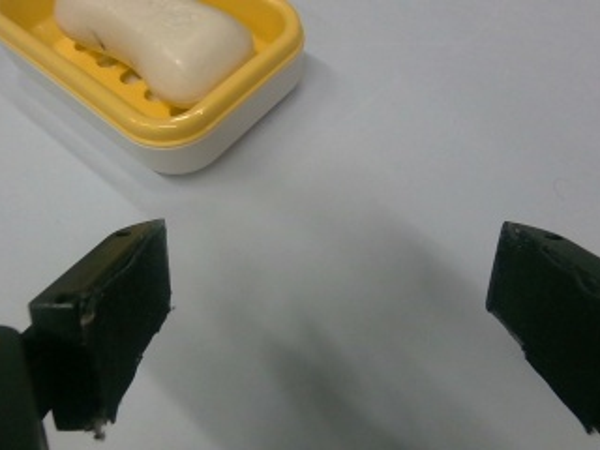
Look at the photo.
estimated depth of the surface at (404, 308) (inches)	6.2
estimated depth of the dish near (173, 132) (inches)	5.8
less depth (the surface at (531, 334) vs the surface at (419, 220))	surface at (531, 334)
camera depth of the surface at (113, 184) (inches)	7.0
